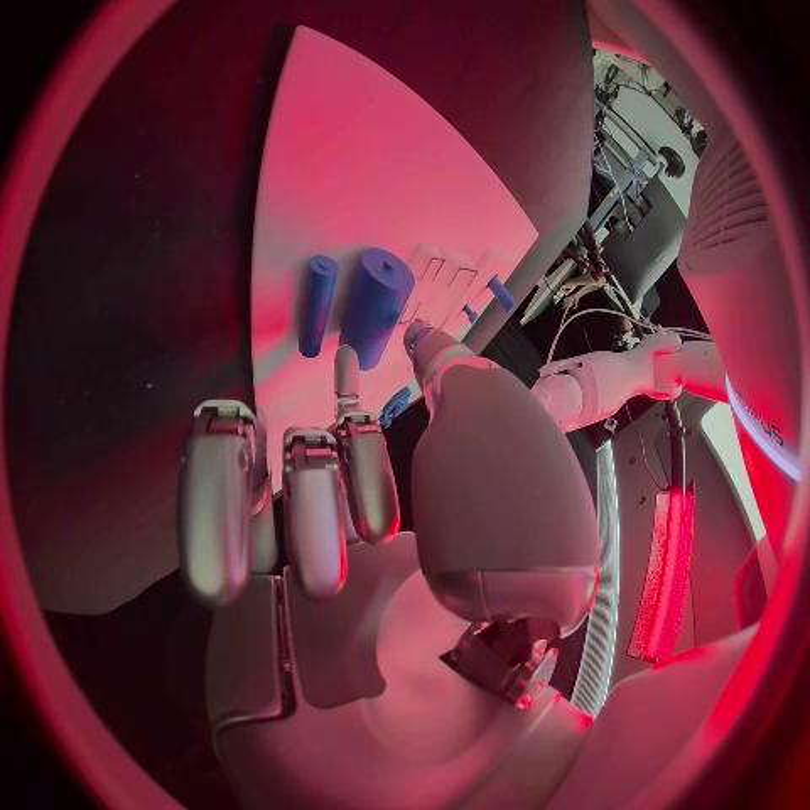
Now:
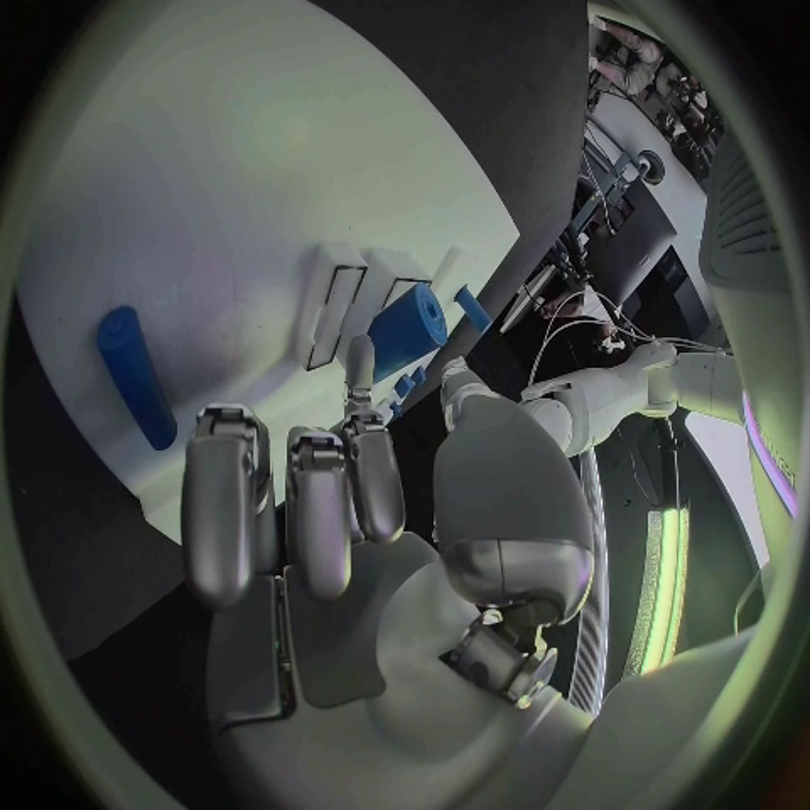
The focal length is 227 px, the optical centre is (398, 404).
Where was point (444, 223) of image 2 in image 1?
[485, 232]
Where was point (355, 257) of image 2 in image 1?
[438, 253]
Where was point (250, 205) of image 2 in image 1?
[395, 217]
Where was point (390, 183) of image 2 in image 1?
[459, 209]
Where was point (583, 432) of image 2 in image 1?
[592, 405]
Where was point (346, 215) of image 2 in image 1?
[435, 227]
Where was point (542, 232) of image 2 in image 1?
[558, 230]
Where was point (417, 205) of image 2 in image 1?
[471, 221]
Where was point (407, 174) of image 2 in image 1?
[468, 204]
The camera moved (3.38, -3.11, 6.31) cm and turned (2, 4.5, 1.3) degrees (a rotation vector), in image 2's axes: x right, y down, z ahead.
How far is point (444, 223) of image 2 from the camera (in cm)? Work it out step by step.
Same point in image 1: (485, 232)
Lens distortion: too large to triangulate
Depth: about 12.7 cm
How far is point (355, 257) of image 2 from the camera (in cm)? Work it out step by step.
Same point in image 1: (438, 253)
Lens distortion: too large to triangulate
Depth: about 9.1 cm
